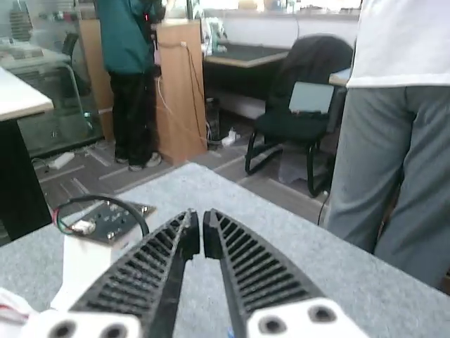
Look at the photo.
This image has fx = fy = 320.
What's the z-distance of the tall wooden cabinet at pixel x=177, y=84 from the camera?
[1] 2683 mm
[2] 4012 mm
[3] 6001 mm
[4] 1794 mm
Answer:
[4] 1794 mm
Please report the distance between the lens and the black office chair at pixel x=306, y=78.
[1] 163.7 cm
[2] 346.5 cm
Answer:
[1] 163.7 cm
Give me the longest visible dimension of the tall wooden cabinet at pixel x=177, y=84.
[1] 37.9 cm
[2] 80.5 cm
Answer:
[2] 80.5 cm
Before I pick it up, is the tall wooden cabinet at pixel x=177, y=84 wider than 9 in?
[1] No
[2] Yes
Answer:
[2] Yes
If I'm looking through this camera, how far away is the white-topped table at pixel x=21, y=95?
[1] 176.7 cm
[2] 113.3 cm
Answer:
[2] 113.3 cm
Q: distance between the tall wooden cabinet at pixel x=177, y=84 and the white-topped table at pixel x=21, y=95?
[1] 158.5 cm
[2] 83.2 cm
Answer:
[2] 83.2 cm
